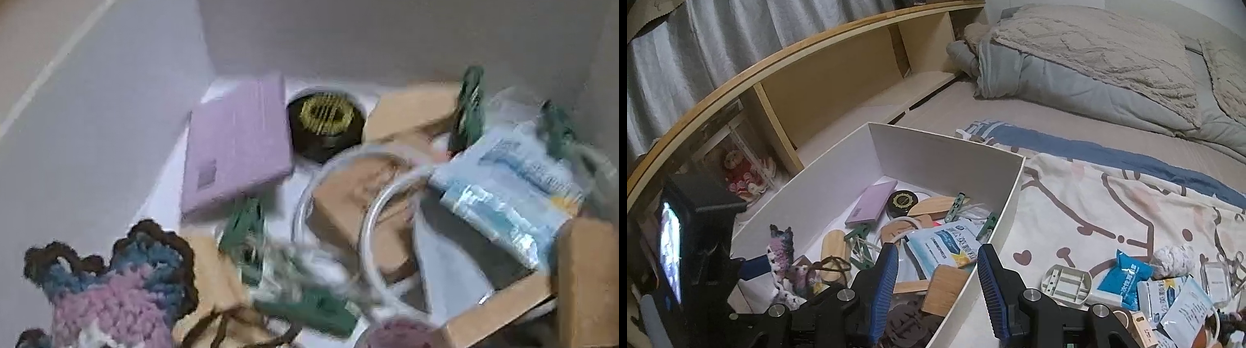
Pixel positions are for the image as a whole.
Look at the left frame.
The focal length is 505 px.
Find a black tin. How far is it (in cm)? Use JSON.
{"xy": [325, 123], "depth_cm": 27.9}
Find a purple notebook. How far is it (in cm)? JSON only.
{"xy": [233, 148], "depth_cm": 27.4}
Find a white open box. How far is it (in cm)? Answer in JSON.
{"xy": [385, 5], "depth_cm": 27.1}
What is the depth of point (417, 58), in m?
0.29
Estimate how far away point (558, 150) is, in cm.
25.1
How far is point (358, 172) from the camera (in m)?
0.26
